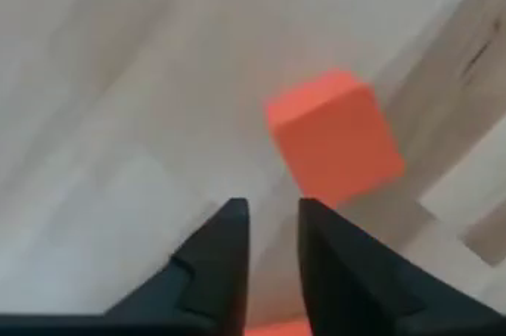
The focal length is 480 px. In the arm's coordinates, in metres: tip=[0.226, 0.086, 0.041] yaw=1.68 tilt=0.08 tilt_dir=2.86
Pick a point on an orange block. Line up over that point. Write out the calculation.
Orange block: pixel (329, 127)
Where the gripper would land: (261, 149)
Error right in the picture ≈ 0.017 m
Error up in the picture ≈ 0.014 m
Picture right, in the arm's axes = (cos(yaw), sin(yaw)) = (cos(1.68), sin(1.68)) = (-0.109, 0.994)
Picture up, in the arm's axes = (-sin(yaw), cos(yaw)) = (-0.994, -0.109)
Move = error right × picture right + error up × picture up = 0.017 × (-0.109, 0.994) + 0.014 × (-0.994, -0.109) = (-0.016, 0.015) m
Target = tip + move = (0.226, 0.086) + (-0.016, 0.015) = (0.210, 0.101) m
Length of the move = √((-0.016)² + 0.015²) = 0.022 m
Lined up to begin with (within 0.02 m)? 0.022 ≥ 0.02, so no
